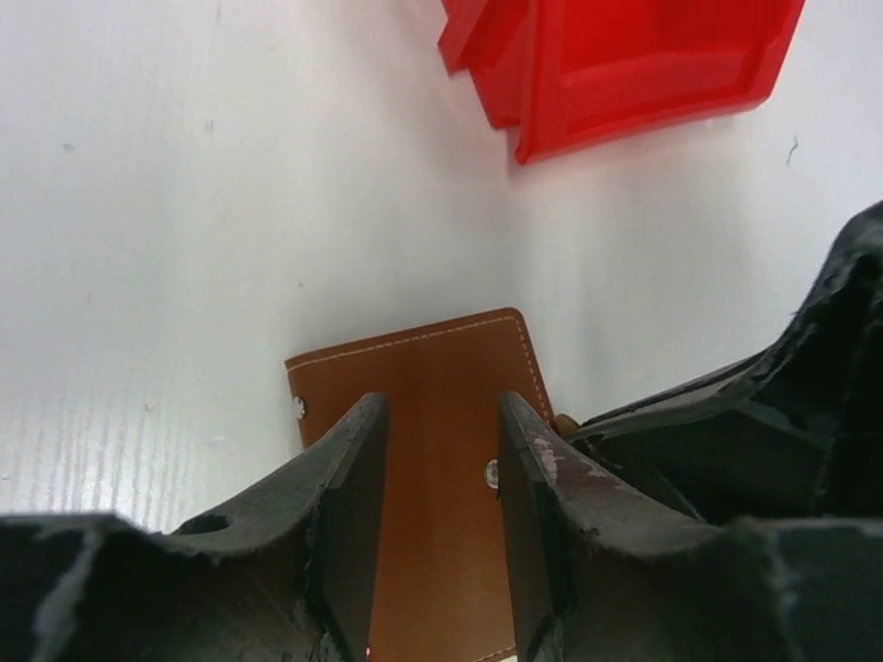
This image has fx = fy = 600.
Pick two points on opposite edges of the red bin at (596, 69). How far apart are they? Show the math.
True span: about 11.9 cm
Edges: (473, 81), (774, 81)
Span in pixels = 774 - 473 = 301 px
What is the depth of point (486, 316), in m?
0.205
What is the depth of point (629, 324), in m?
0.235
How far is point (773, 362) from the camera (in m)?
0.099
